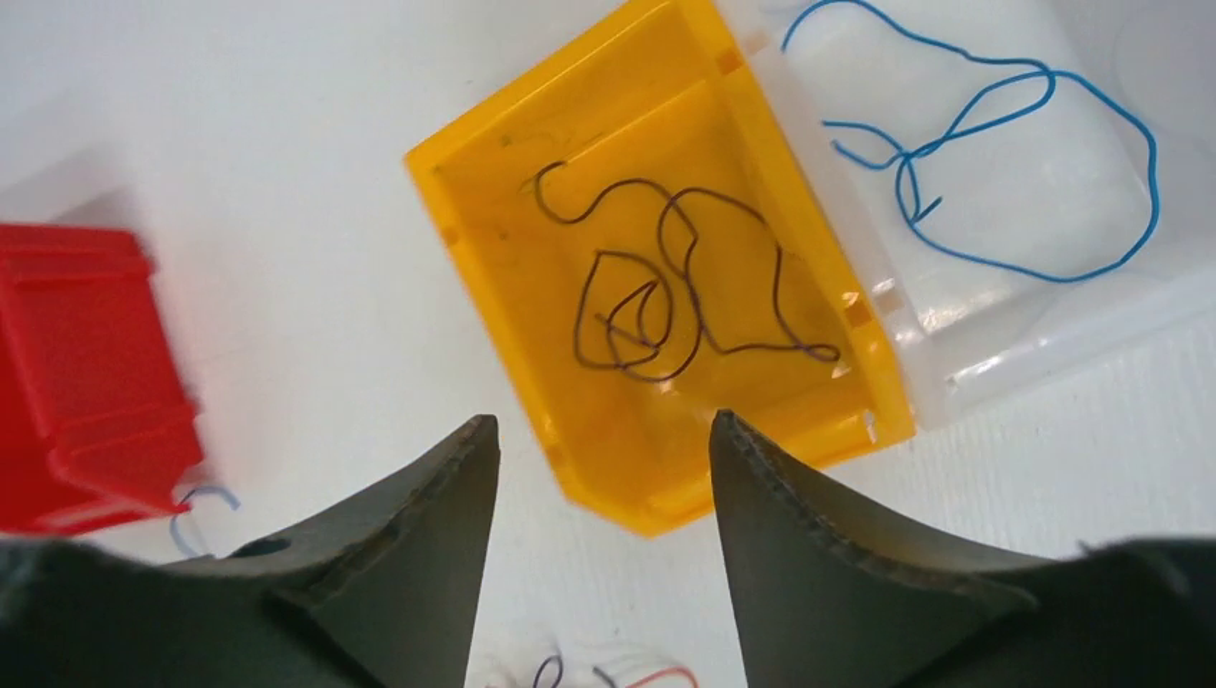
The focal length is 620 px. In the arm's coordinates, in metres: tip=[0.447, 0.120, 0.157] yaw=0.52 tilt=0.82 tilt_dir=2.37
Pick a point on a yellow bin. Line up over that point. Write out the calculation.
Yellow bin: at (716, 321)
Spot straight below the gripper: (685, 353)
Gap right in the picture: about 0.013 m
Gap up in the picture: about 0.015 m
Picture right, in the arm's axes = (cos(yaw), sin(yaw)) = (cos(0.52), sin(0.52)) = (0.868, 0.497)
Picture up, in the arm's axes = (-sin(yaw), cos(yaw)) = (-0.497, 0.868)
Move = gap right * picture right + gap up * picture up = 0.013 * (0.868, 0.497) + 0.015 * (-0.497, 0.868) = (0.004, 0.019) m
New position = tip + move = (0.447, 0.120) + (0.004, 0.019) = (0.451, 0.139) m
Length of the move = sqrt(0.004^2 + 0.019^2) = 0.019 m
Lined up to begin with (within 0.02 m)? 0.019 < 0.02, so yes
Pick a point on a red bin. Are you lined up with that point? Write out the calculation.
Red bin: at (99, 437)
Spot straight below the gripper: (685, 353)
Gap right in the picture: about -0.295 m
Gap up in the picture: about -0.047 m
Picture right, in the arm's axes = (cos(yaw), sin(yaw)) = (cos(0.52), sin(0.52)) = (0.868, 0.497)
Picture up, in the arm's axes = (-sin(yaw), cos(yaw)) = (-0.497, 0.868)
Move = gap right * picture right + gap up * picture up = -0.295 * (0.868, 0.497) + (-0.047) * (-0.497, 0.868) = (-0.233, -0.187) m
New position = tip + move = (0.447, 0.120) + (-0.233, -0.187) = (0.214, -0.067) m
Length of the move = sqrt((-0.233)^2 + (-0.187)^2) = 0.299 m
Lined up (within 0.02 m)? 0.299 >= 0.02, so no
